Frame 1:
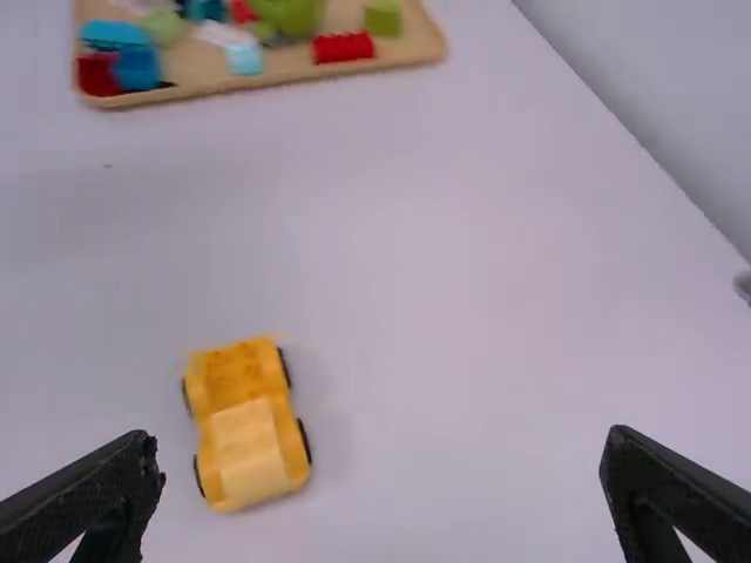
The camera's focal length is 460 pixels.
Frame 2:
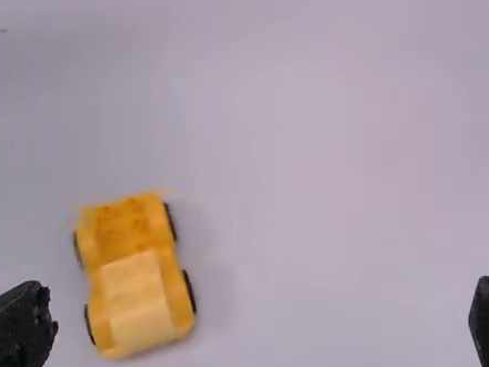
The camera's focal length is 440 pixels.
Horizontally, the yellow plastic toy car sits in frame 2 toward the left.
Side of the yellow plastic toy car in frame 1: left.
